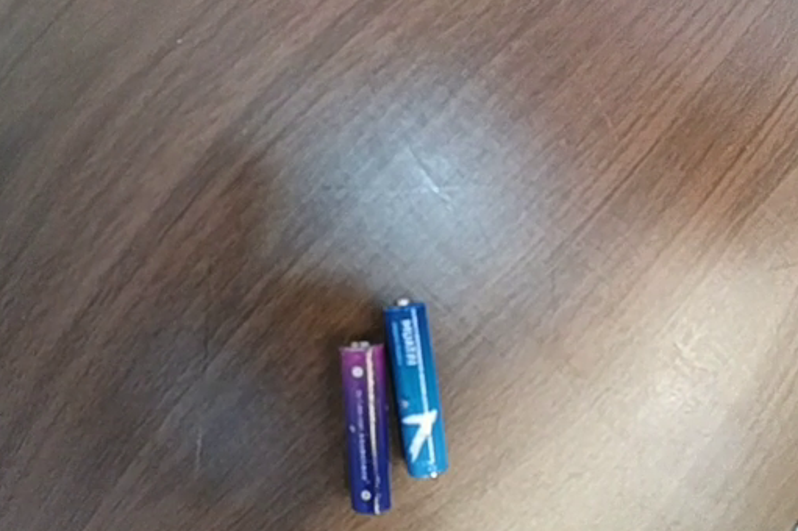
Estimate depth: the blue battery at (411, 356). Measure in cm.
12.2

